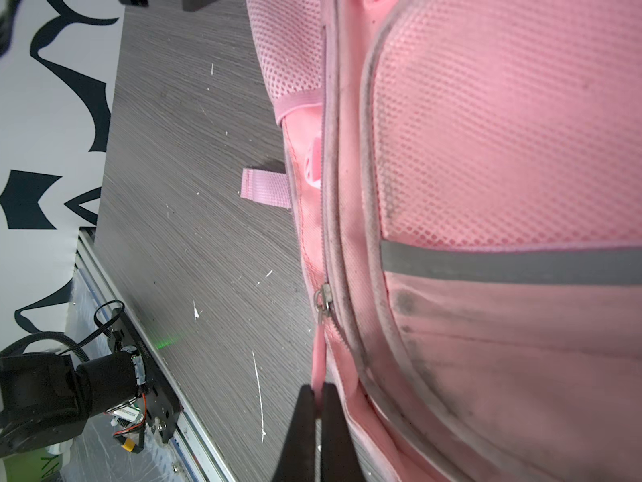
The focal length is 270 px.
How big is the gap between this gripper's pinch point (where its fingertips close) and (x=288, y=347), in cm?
14.3

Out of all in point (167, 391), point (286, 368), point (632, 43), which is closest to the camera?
point (632, 43)

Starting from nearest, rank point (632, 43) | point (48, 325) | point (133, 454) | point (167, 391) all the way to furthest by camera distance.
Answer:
point (632, 43) < point (167, 391) < point (133, 454) < point (48, 325)

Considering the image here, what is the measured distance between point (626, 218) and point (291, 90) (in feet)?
0.36

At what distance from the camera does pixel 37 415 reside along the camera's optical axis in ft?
0.88

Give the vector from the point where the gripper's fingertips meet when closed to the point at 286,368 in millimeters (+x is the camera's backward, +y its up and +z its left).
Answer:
(-139, -53, 29)

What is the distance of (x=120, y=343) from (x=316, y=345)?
0.45 m

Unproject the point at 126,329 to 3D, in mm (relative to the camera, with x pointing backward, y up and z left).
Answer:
(-392, -121, 284)

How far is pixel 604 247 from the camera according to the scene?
66 millimetres

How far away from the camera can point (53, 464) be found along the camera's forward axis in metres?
0.58

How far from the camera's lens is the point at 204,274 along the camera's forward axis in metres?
0.30

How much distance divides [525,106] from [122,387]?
465mm

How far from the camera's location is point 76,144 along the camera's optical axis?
0.47m

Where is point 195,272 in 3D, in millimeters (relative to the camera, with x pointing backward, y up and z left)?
(-307, -34, 143)

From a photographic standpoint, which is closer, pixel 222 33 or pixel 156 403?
pixel 222 33

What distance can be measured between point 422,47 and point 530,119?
0.04 m

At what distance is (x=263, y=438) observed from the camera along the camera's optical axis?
25.1 cm

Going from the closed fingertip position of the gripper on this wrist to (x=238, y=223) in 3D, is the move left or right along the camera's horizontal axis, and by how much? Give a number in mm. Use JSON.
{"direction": "left", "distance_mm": 80}

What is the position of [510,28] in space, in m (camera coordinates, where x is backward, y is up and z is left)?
(-0.072, 0.053, -0.050)

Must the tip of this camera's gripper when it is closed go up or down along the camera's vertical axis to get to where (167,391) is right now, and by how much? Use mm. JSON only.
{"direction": "down", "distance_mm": 126}

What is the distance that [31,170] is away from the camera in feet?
1.45

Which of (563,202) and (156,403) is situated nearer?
(563,202)

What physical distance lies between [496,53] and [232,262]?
24.8cm

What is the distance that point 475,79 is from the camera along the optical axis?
0.08m

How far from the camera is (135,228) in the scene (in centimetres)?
38.8

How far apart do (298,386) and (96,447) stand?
0.54 meters

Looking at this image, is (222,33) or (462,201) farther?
(222,33)
